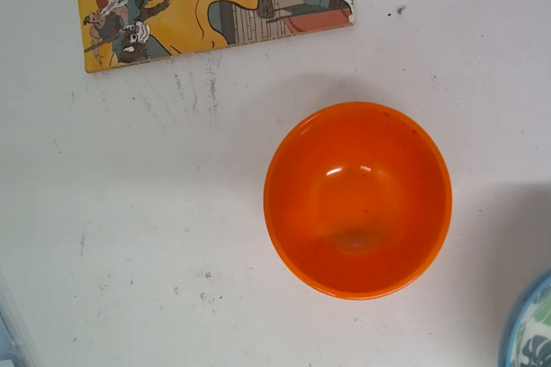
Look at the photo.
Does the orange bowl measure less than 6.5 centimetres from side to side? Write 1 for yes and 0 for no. 0
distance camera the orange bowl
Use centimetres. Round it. Approximately 27 centimetres.
